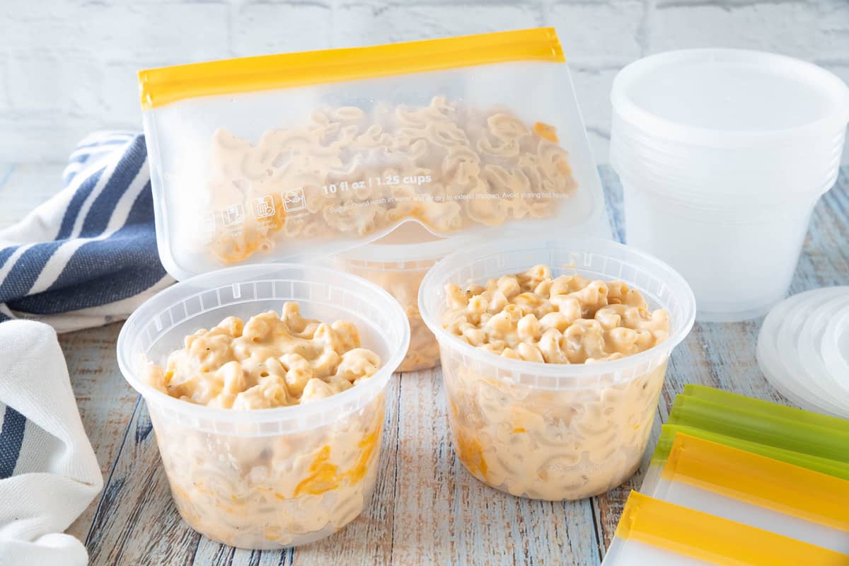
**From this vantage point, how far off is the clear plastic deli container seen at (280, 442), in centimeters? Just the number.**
57.5

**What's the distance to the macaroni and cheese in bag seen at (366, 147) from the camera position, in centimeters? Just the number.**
67.7

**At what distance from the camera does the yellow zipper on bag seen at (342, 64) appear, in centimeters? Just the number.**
69.1

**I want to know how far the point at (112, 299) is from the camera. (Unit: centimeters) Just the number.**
73.6

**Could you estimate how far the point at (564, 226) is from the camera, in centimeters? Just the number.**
68.6

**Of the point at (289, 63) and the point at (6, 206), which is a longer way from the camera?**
point at (6, 206)

